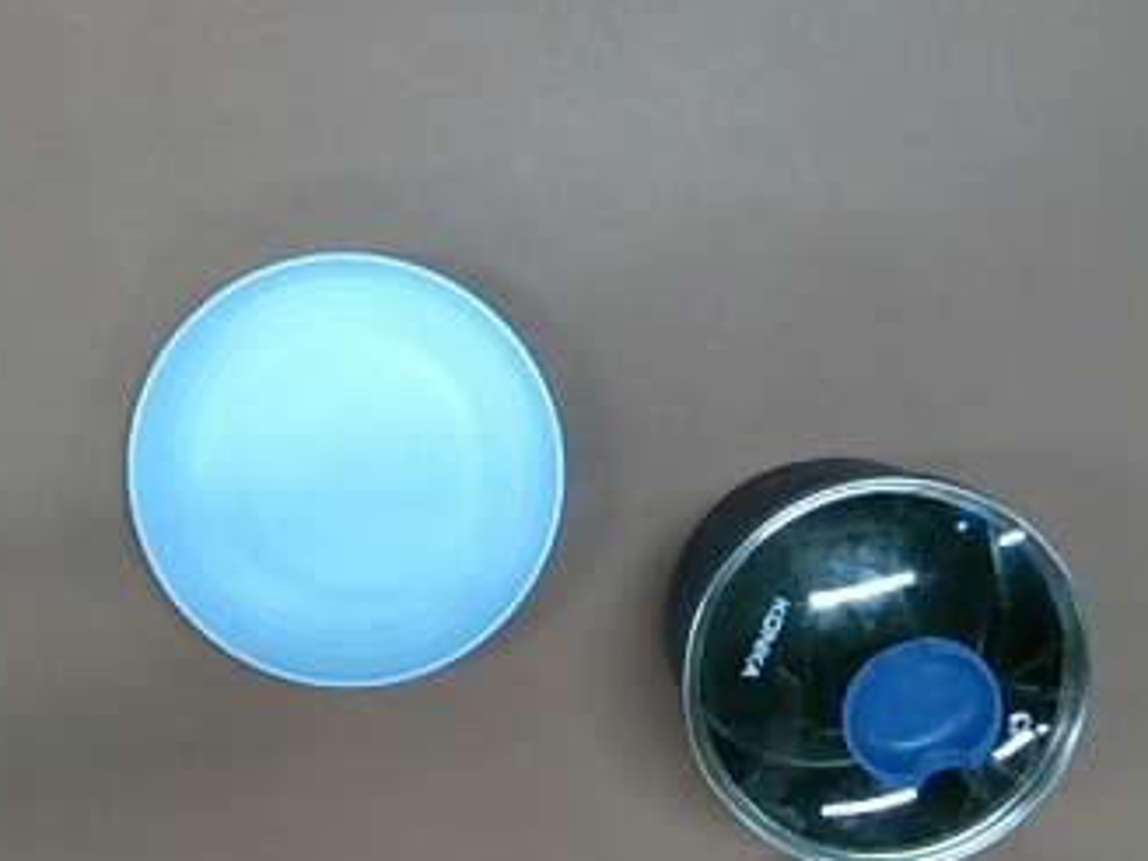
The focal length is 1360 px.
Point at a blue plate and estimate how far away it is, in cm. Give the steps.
Pixel: (344, 467)
Edges: (191, 315), (500, 625)
Size in pixels = sqrt((500 - 191)^2 + (625 - 315)^2) = 438 px
Actual size ≈ 20.1 cm
Distance from the camera = focal length * actual size / size in pixels = 1360 * 20.1 / 438 = 62.4 cm
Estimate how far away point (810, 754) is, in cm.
58.0
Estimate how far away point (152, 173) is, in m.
0.630
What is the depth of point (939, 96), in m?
0.623
